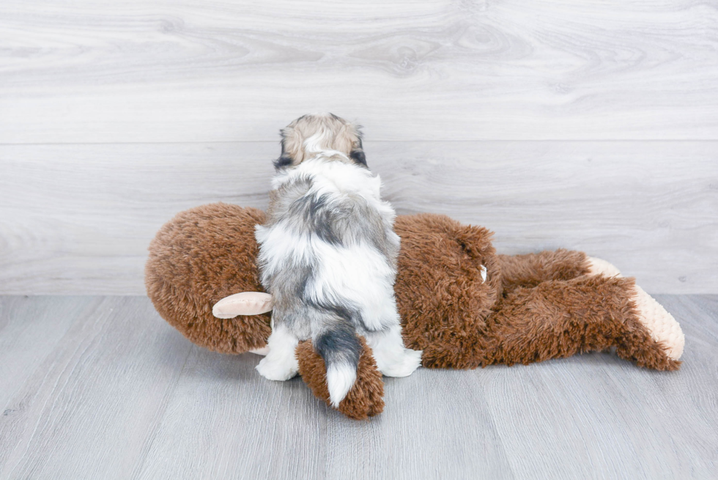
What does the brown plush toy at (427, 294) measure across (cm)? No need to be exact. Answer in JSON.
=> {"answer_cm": 22}
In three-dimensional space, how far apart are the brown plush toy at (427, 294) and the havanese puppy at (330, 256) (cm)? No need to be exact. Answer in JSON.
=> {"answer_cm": 13}
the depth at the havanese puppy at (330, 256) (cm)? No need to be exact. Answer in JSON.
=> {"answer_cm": 66}
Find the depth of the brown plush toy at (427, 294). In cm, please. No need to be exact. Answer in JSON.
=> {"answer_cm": 73}
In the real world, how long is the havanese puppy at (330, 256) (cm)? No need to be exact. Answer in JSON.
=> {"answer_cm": 29}
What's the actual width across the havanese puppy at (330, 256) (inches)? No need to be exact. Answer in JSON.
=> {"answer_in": 6}
